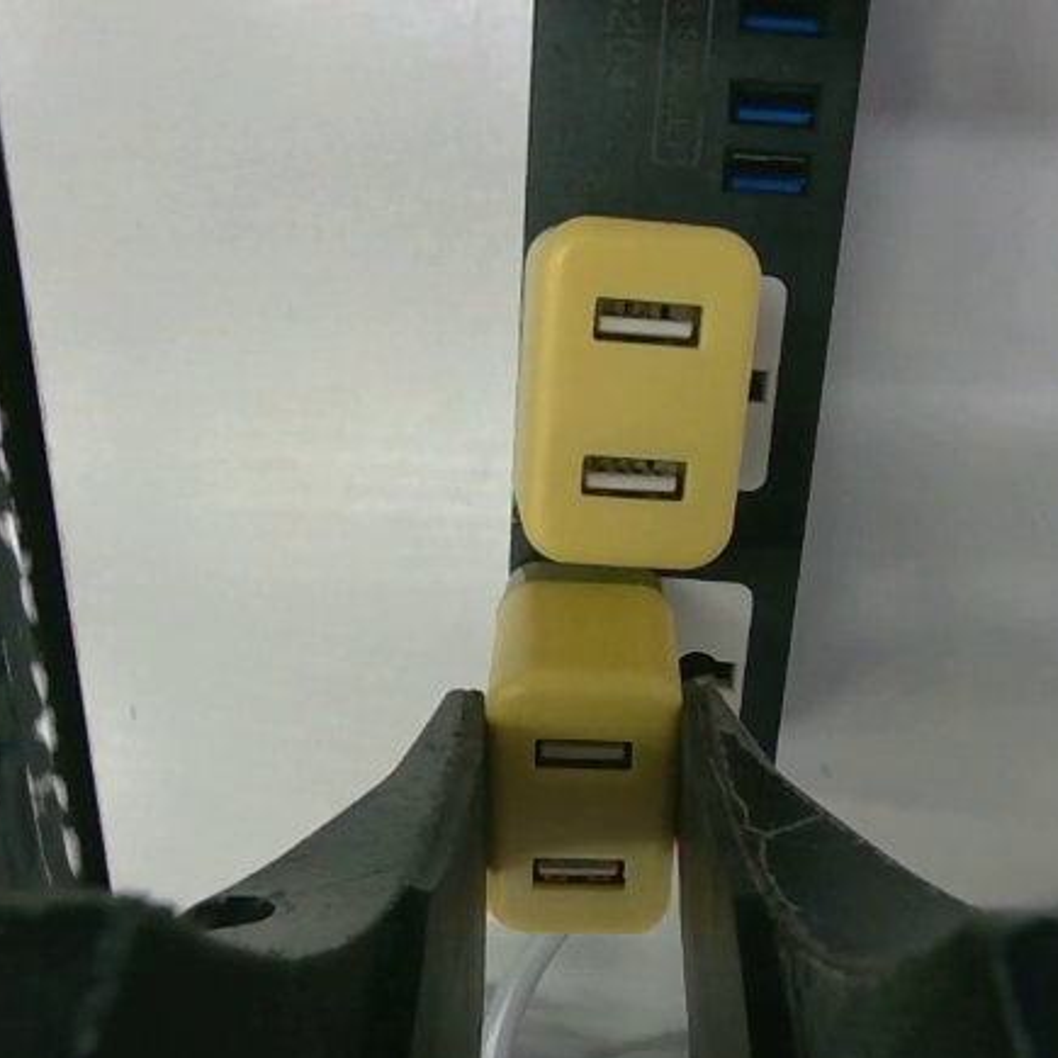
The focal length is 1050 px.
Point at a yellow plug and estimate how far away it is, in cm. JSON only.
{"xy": [643, 290], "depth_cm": 12.2}
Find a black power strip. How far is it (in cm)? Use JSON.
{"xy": [691, 91], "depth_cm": 15.4}
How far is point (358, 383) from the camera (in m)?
0.211
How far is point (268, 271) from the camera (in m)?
0.206
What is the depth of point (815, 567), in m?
0.207
